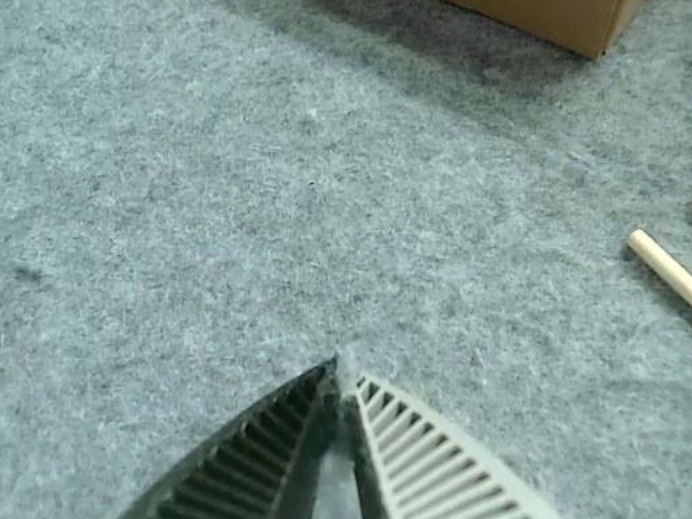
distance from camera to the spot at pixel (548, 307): 17.1cm.
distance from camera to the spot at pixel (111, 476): 16.6cm.
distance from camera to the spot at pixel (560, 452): 15.4cm.
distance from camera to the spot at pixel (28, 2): 25.3cm.
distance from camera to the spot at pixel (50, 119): 22.4cm.
